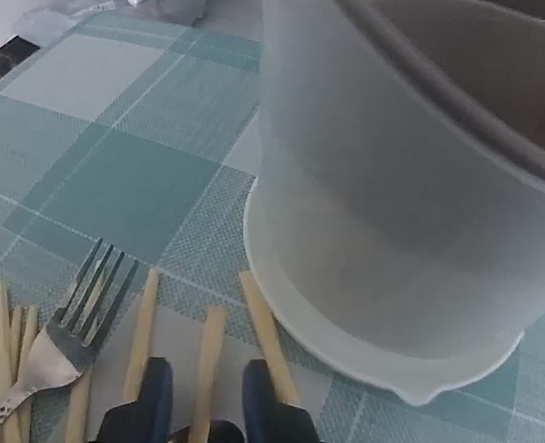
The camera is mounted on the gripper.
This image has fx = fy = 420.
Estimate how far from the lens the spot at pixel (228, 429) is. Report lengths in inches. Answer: about 4.1 in
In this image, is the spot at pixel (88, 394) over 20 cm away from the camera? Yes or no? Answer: no
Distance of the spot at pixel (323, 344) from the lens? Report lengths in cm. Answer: about 11.7 cm
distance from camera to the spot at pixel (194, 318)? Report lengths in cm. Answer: about 12.8 cm
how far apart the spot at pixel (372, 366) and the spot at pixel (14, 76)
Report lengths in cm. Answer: about 22.9 cm
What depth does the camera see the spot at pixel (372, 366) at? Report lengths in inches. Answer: about 4.5 in
